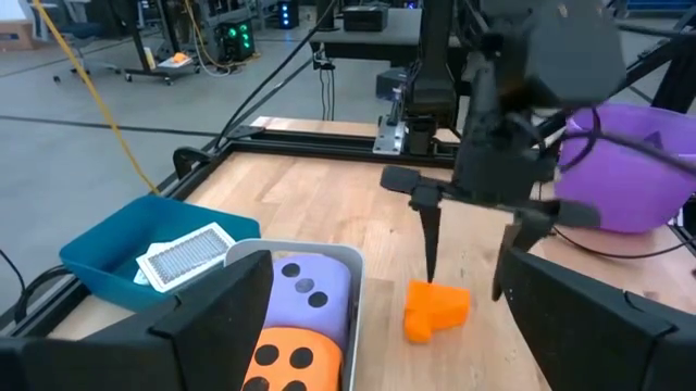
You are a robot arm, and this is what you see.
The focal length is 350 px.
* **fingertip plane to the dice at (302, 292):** 16 centimetres
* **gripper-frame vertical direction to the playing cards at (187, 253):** down
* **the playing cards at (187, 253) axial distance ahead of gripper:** 24 centimetres
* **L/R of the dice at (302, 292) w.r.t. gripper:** left
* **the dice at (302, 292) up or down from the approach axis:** down
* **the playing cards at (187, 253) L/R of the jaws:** left
